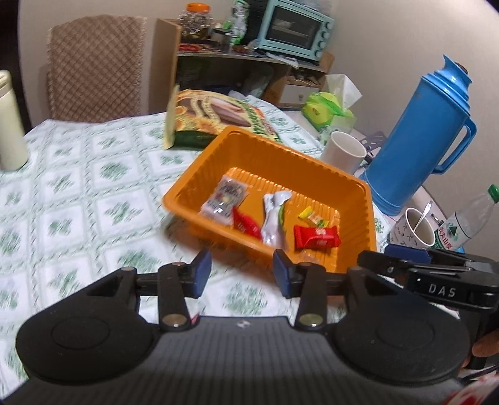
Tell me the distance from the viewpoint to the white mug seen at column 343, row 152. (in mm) 398 mm
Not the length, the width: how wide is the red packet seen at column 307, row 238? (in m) 0.031 m
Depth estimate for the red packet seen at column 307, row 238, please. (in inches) 12.3 in
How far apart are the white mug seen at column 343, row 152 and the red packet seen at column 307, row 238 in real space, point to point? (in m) 0.190 m
